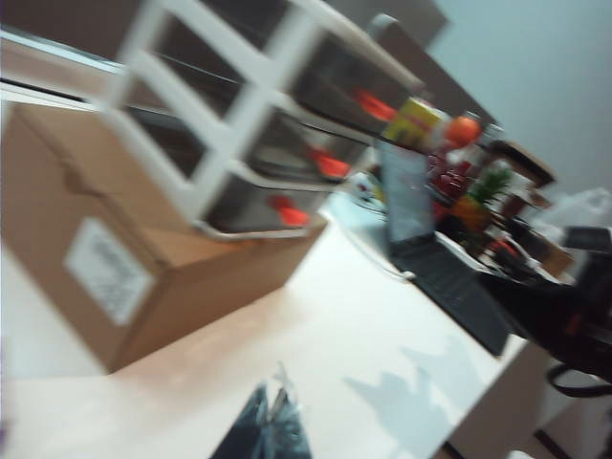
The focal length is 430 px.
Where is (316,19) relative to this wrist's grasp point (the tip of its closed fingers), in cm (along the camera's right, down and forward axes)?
(1.0, -15.2, 14.0)

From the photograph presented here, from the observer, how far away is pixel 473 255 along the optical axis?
117.5 centimetres

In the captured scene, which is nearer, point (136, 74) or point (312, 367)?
point (136, 74)

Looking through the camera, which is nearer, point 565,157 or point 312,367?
point 312,367

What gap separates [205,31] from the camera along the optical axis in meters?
0.28

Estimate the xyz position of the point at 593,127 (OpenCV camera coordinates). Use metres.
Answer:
(1.083, -0.400, 1.692)

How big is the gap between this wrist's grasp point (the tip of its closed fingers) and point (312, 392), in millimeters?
295

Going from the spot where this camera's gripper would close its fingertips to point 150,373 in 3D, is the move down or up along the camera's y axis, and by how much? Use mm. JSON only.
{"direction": "down", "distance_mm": 59}

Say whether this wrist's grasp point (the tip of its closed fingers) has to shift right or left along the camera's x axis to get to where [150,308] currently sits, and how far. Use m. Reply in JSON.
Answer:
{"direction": "left", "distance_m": 0.087}

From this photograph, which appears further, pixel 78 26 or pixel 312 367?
pixel 78 26

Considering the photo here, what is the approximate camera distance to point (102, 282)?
10.48 inches

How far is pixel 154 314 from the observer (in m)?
0.26

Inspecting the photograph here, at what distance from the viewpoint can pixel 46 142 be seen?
0.27 meters

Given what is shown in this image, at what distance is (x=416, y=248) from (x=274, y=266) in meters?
0.52

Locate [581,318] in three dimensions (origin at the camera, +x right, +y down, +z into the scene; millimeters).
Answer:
(226, 75, 369)

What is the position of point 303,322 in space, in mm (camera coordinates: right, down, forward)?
(-11, 95, 449)

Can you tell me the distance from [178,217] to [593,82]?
187.5 centimetres

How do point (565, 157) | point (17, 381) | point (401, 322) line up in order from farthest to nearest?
point (565, 157), point (401, 322), point (17, 381)

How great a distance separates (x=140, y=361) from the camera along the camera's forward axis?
29.8cm

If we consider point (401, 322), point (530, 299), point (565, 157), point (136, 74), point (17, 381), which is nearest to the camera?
point (17, 381)

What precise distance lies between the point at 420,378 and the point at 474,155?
863 millimetres

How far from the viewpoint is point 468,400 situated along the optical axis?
51.4cm

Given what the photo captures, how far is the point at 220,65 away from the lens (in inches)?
11.04

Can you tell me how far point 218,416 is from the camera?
0.982 feet

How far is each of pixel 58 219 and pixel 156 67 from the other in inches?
4.73

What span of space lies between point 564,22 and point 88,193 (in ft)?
6.29
